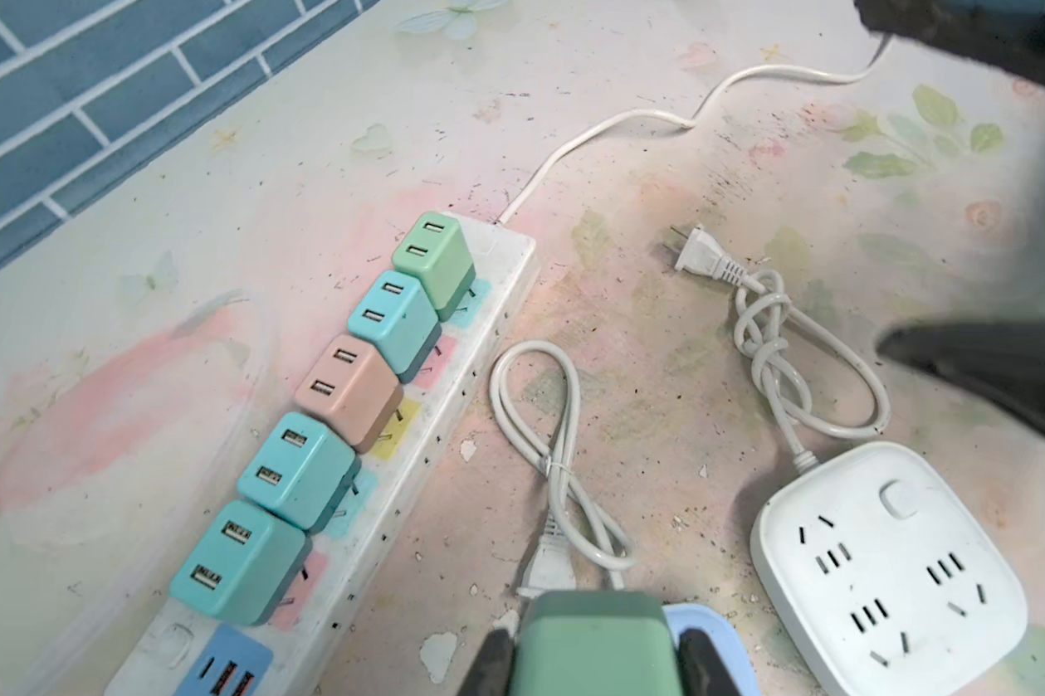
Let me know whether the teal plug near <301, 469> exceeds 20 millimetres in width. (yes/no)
Yes
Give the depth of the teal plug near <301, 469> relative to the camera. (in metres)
0.255 metres
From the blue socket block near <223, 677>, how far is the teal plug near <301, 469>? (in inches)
3.8 inches
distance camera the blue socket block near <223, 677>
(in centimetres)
25.6 centimetres
